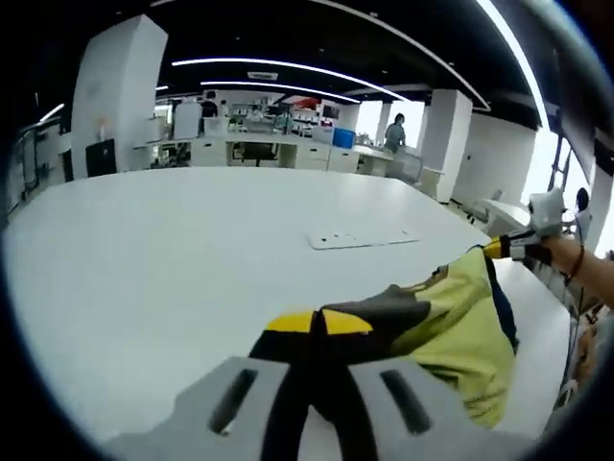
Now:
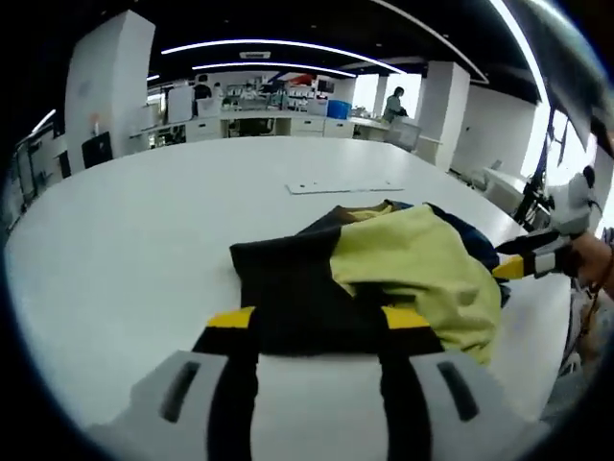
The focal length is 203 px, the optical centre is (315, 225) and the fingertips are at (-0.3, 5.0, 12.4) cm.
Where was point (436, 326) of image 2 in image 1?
[467, 401]
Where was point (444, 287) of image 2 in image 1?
[482, 371]
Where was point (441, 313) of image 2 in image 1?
[472, 390]
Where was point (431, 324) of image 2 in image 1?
[463, 400]
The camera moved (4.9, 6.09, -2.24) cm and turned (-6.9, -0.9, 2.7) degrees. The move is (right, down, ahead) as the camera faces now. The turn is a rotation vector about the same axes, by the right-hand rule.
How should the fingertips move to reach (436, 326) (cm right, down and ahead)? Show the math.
In image 1: (467, 401)
Lens distortion: too large to triangulate
Depth ≈ 13.7 cm
Right of the camera ≈ 10.5 cm
Down from the camera ≈ 8.8 cm
Offset = (right, down, depth) − fingertips = (10.5, 8.8, 13.7) − (-0.3, 5.0, 12.4) = (10.8, 3.8, 1.3) cm
Would closing now pinch that exact spot? no
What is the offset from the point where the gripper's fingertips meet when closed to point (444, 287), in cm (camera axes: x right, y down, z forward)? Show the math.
In image 1: (482, 371)
Lens distortion: too large to triangulate
Depth ≈ 15.0 cm
Right of the camera ≈ 11.7 cm
Down from the camera ≈ 5.6 cm
Offset = (right, down, depth) − fingertips = (11.7, 5.6, 15.0) − (-0.3, 5.0, 12.4) = (12.0, 0.6, 2.6) cm
Would closing now pinch that exact spot? no
